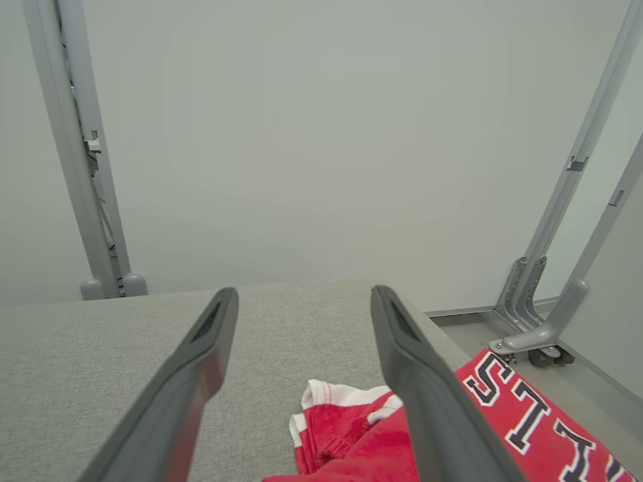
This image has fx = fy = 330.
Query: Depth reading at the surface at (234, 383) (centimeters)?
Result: 24.4 centimeters
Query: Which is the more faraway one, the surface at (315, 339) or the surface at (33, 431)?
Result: the surface at (315, 339)
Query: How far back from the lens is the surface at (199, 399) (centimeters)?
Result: 7.0 centimeters
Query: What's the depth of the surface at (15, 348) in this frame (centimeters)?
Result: 24.6 centimeters
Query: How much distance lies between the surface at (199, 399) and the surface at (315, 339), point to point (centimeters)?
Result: 24.3 centimeters
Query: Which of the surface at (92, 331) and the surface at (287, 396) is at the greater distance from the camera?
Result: the surface at (92, 331)
